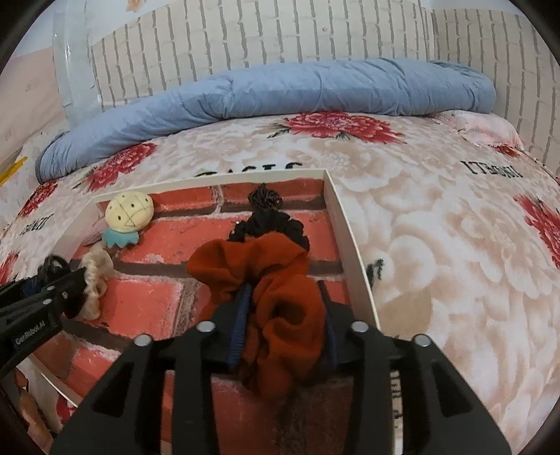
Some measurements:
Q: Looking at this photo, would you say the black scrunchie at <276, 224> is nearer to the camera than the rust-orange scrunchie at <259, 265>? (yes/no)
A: no
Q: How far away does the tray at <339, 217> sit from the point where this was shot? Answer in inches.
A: The tray at <339, 217> sits about 6.7 in away.
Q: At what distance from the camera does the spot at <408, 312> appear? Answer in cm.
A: Around 12.5 cm.
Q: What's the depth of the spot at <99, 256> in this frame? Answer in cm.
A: Estimated at 14.4 cm.
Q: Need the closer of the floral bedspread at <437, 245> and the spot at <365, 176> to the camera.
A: The floral bedspread at <437, 245>, by the look of it.
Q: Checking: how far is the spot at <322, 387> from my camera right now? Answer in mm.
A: Approximately 97 mm.
